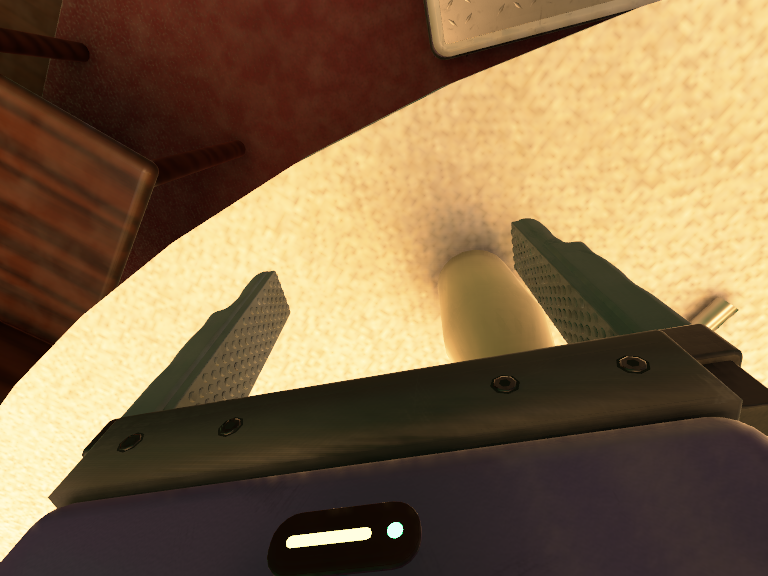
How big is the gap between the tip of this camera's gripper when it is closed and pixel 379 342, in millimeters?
122

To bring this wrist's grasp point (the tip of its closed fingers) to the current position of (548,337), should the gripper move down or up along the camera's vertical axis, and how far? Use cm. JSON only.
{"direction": "down", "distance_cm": 3.1}

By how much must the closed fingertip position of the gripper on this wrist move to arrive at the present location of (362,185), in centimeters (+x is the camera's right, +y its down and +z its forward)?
(-1.8, -5.6, 6.1)

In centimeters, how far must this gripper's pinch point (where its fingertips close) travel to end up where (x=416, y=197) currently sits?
8.1

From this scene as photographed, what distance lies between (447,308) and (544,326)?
2.07 inches

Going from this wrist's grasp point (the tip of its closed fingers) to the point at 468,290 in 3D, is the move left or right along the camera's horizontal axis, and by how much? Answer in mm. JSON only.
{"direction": "right", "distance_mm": 41}

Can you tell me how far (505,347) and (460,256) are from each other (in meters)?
0.102

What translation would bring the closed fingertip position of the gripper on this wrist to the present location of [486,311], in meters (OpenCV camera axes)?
(0.045, 0.020, 0.003)

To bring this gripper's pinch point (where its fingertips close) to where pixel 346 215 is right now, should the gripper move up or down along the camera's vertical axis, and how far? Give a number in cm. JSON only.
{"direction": "up", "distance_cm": 3.9}

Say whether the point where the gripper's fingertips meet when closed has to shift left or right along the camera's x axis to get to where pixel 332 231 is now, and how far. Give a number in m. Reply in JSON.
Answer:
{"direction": "left", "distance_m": 0.039}

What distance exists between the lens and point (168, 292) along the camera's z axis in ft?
0.930

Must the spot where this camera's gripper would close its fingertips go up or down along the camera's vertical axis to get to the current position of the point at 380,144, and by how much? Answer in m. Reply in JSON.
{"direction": "up", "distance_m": 0.078}

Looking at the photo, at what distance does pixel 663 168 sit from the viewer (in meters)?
0.237

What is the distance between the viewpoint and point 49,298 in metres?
0.647

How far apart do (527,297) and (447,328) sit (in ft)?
0.142

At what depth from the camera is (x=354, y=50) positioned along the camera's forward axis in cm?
85.7

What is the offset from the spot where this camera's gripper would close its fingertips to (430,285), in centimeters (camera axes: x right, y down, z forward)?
(2.8, 0.7, 8.9)

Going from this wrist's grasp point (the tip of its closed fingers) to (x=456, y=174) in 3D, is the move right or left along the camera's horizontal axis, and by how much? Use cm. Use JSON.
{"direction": "right", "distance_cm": 4.0}

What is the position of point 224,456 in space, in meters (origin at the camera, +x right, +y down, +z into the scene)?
(-0.027, 0.029, 0.066)

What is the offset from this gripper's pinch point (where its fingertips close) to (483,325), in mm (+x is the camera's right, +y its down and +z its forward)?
(42, 26, -2)
